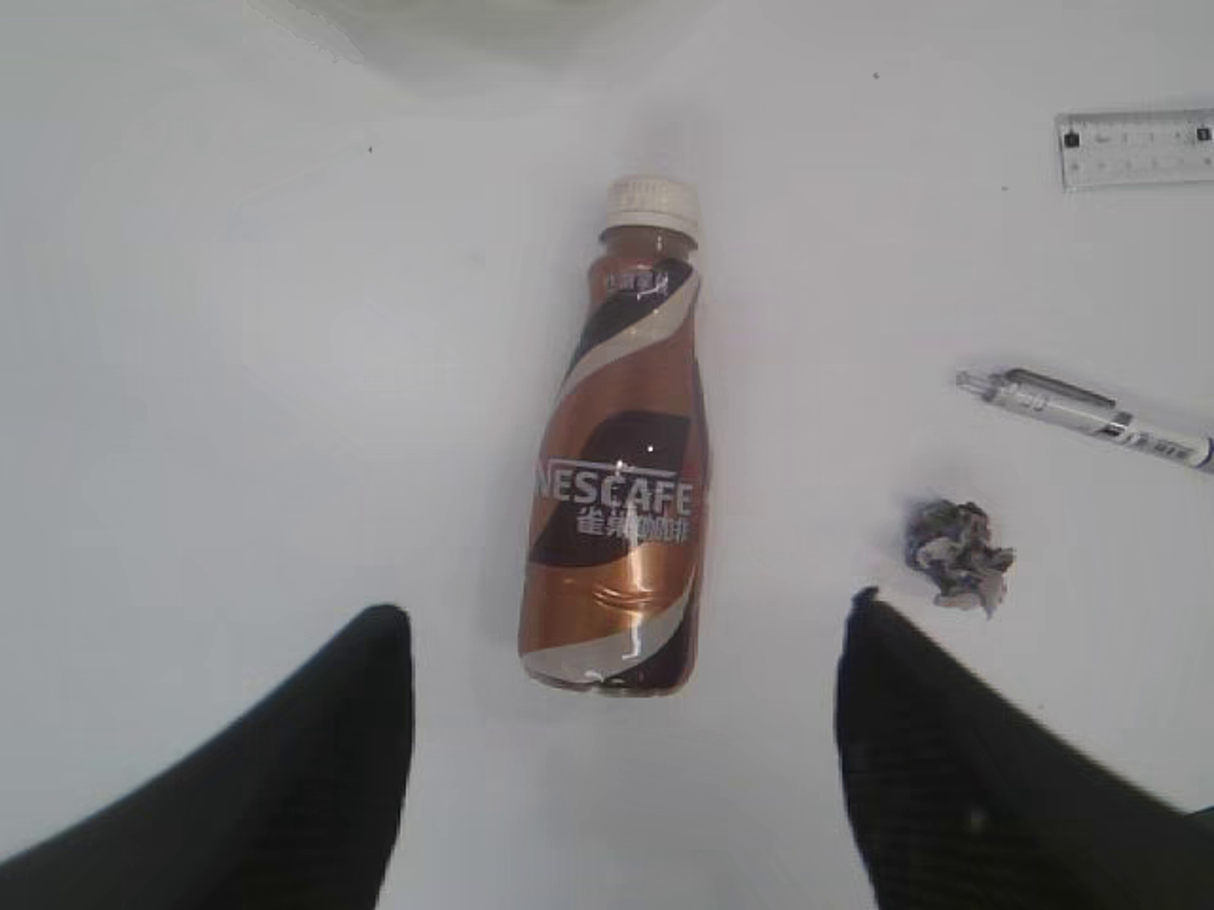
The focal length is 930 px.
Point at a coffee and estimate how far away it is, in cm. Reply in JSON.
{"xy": [623, 474], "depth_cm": 28.1}
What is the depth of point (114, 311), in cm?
32.6
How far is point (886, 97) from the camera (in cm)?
35.1
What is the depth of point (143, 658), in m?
0.323
